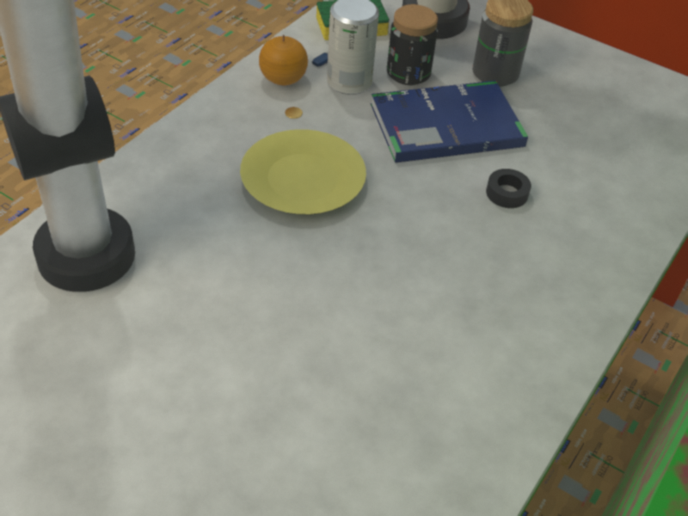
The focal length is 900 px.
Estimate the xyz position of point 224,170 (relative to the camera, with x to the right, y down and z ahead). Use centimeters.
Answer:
(-15.5, -11.3, 116.1)

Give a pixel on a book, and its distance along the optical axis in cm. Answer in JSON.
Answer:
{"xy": [447, 121], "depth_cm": 122.6}

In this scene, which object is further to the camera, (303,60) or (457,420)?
(303,60)

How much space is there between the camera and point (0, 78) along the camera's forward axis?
2301 millimetres

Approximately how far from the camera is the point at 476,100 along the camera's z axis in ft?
4.14

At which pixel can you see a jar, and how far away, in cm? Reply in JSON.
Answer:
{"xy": [502, 40], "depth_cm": 125.3}

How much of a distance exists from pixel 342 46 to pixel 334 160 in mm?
168

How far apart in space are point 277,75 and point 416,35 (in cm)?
20.1

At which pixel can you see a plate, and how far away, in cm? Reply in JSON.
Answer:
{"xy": [303, 171], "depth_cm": 116.2}

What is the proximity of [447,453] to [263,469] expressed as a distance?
0.18 m

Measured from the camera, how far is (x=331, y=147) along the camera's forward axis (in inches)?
46.69

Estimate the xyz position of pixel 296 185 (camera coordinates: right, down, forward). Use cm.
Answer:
(-6.1, -9.3, 114.4)

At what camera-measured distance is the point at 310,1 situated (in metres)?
2.63

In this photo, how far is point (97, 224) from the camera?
0.98 metres

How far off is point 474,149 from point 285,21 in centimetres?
148.1

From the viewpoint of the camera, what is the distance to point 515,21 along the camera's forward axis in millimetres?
1232

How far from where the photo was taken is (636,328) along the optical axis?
185.7 centimetres

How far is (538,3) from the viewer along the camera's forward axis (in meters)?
1.65

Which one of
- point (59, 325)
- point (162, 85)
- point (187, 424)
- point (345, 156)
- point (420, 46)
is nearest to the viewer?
point (187, 424)

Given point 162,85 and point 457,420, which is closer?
point 457,420
